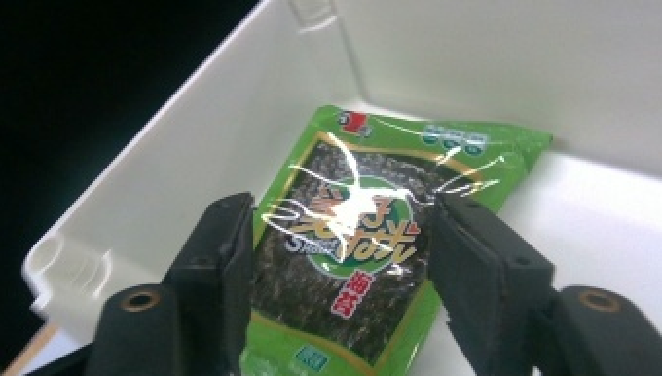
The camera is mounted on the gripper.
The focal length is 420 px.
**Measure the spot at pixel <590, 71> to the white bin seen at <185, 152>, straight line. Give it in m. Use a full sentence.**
The distance of the spot at pixel <590, 71> from the white bin seen at <185, 152> is about 0.17 m.

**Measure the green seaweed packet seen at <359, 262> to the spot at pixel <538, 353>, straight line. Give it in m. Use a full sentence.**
The distance of the green seaweed packet seen at <359, 262> from the spot at pixel <538, 353> is about 0.11 m.

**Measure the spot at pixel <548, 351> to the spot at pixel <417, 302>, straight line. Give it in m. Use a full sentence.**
The distance of the spot at pixel <548, 351> from the spot at pixel <417, 302> is about 0.09 m.

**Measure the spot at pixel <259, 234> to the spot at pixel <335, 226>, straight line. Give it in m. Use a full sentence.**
The distance of the spot at pixel <259, 234> from the spot at pixel <335, 226> is about 0.04 m.

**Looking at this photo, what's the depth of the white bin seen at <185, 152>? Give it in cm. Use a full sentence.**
The white bin seen at <185, 152> sits 20 cm from the camera.

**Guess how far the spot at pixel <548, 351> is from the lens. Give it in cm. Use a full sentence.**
The distance between the lens and the spot at pixel <548, 351> is 7 cm.

